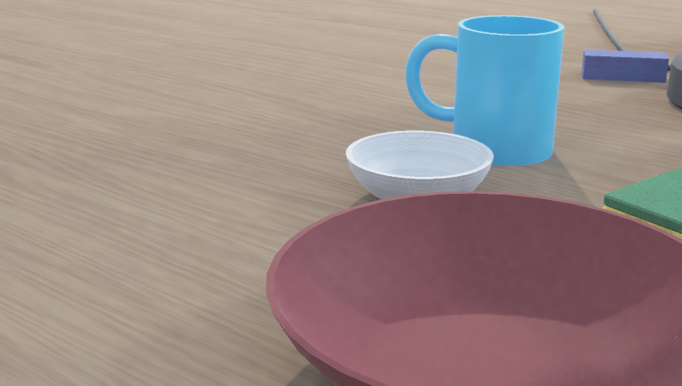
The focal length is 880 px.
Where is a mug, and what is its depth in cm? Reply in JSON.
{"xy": [499, 84], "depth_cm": 55.0}
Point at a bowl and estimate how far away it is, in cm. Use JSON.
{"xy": [418, 162], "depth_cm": 54.4}
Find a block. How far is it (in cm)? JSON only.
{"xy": [625, 66], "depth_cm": 76.4}
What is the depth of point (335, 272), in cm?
38.1
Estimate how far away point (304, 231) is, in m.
0.377
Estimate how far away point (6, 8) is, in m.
1.117
